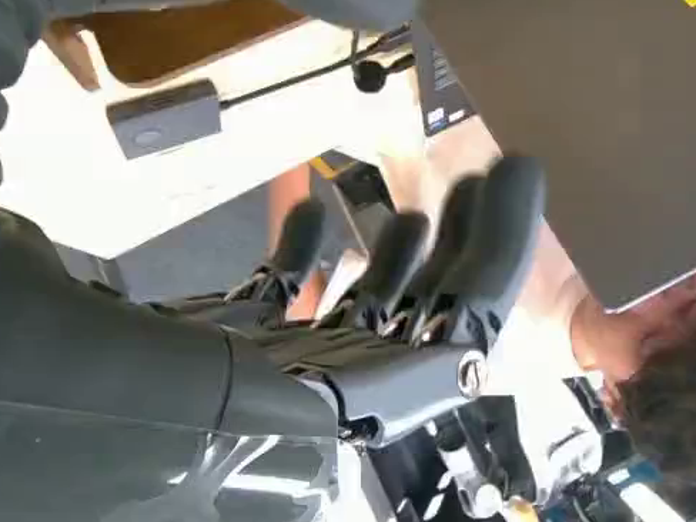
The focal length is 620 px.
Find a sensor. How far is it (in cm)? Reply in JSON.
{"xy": [161, 116], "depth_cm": 39.7}
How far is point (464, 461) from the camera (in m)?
1.769
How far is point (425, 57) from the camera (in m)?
0.494
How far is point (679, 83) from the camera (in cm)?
35.4
